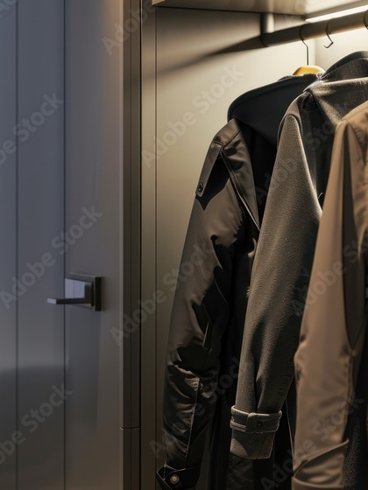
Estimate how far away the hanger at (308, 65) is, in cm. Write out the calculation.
Edge pixels: (304, 25), (297, 76)
Physical size ≈ 11.5 cm
Size in the image = √((304 - 297)² + (76 - 25)²) = 51 px
Focal length ≈ 770 px
Distance = focal length · physical size / size in the image = 770 · 11.5 / 51 = 173.6 cm
